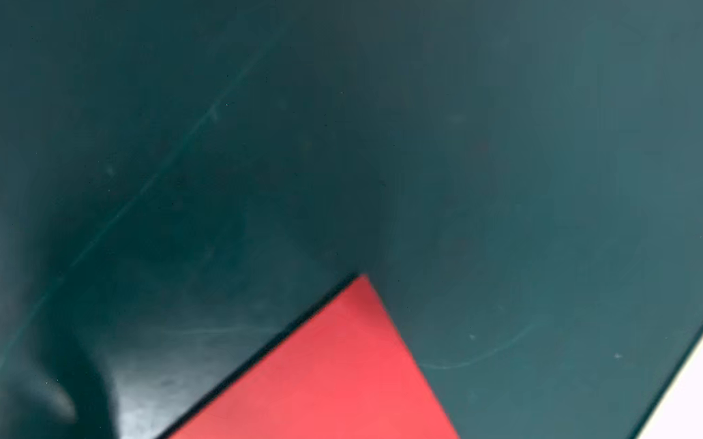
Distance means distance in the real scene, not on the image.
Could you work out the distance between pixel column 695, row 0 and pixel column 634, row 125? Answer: 36 millimetres
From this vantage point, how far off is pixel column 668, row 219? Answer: 160 millimetres
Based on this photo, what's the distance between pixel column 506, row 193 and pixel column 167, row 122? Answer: 88 millimetres
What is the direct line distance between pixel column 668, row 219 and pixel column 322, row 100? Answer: 123 millimetres
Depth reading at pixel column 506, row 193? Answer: 128 millimetres
